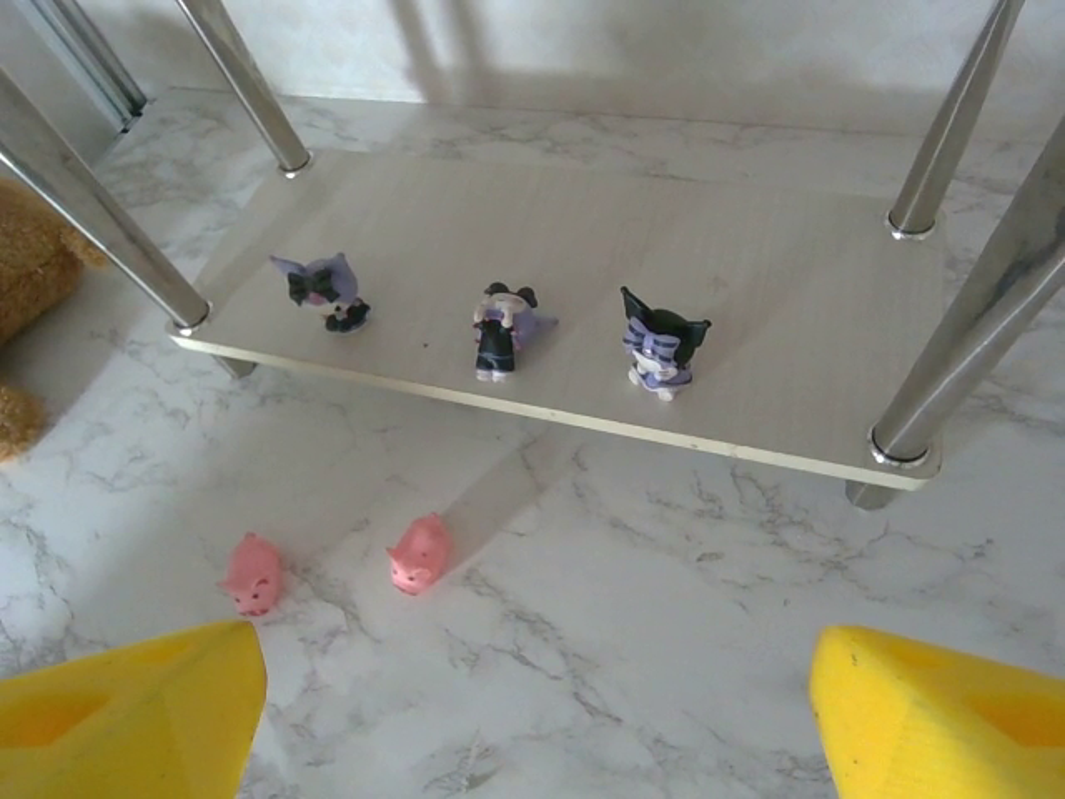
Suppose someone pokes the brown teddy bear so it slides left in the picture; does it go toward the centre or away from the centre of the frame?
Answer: away from the centre
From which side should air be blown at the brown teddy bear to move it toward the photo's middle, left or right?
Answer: left
